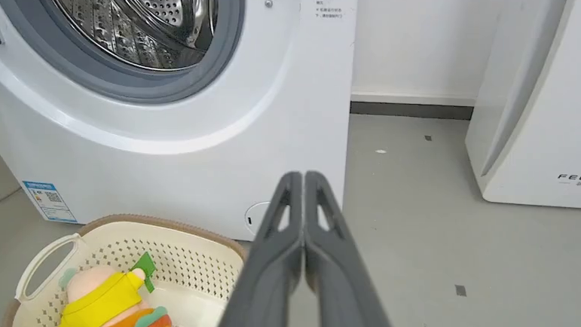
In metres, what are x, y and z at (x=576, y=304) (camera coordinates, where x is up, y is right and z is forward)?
(-0.237, 0.480, 0.602)

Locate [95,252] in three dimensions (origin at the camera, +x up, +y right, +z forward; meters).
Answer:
(-0.143, -0.314, 0.595)

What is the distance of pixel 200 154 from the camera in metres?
0.57

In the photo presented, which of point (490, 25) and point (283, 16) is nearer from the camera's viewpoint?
point (283, 16)

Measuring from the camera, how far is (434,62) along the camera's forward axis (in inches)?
36.75

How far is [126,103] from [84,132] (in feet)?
0.31

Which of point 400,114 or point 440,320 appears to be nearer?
point 440,320

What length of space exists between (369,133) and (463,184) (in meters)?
0.28

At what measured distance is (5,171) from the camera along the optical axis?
95.5cm

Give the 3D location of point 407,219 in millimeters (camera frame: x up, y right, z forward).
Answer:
(-116, 243, 766)

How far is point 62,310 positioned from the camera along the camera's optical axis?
1.797ft

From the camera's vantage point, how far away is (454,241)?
71.8 centimetres

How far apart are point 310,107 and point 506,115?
42.4cm

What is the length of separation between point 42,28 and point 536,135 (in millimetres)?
808

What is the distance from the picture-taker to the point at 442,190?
82.6cm

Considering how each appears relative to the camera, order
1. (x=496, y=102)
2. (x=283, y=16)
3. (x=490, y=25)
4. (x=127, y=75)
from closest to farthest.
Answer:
(x=283, y=16) → (x=127, y=75) → (x=496, y=102) → (x=490, y=25)

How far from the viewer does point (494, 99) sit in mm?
726

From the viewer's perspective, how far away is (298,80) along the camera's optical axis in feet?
1.53

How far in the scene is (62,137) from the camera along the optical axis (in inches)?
23.59

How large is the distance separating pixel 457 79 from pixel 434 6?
0.21m

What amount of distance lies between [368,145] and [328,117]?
49.6 cm

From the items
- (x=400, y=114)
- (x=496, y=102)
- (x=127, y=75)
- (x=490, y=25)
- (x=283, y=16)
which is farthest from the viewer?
(x=400, y=114)

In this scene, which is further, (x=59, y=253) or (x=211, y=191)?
(x=59, y=253)
